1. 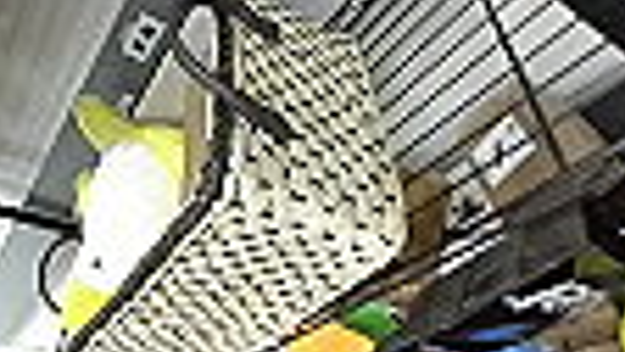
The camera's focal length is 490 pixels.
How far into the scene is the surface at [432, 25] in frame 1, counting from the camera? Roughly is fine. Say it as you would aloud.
Sixty-eight centimetres.

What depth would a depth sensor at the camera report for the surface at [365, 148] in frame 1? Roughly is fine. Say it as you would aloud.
Forty-two centimetres.

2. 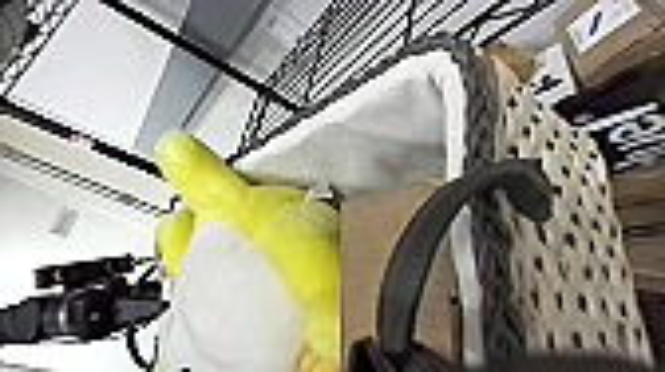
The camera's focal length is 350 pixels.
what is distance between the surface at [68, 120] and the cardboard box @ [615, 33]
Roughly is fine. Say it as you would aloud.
One hundred sixty-six centimetres.

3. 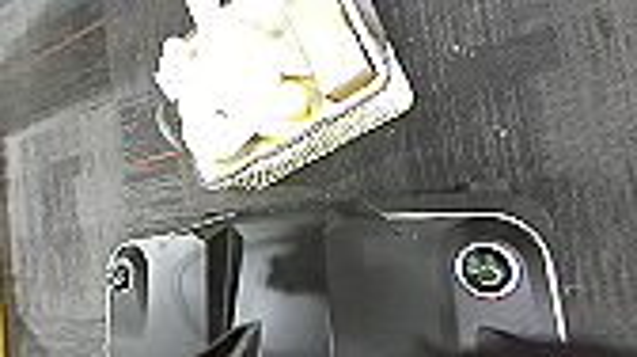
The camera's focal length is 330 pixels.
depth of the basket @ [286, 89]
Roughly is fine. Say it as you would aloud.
Sixty-one centimetres.

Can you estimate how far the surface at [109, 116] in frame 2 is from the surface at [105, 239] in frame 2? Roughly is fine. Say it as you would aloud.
One hundred fifty centimetres.

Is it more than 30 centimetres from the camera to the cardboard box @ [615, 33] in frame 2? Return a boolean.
True

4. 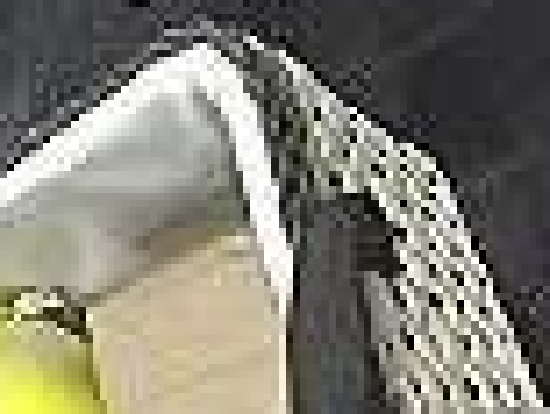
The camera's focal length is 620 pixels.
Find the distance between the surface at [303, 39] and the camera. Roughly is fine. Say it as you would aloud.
One hundred sixteen centimetres.

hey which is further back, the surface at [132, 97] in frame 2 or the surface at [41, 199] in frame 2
The surface at [41, 199] in frame 2.

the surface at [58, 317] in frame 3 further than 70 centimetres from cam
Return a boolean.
True

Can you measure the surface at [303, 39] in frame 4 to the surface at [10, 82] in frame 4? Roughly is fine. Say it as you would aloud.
One hundred eleven centimetres.

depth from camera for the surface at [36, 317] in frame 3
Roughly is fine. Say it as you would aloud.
One hundred eighteen centimetres.

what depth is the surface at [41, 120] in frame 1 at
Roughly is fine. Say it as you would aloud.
Seventy-five centimetres.

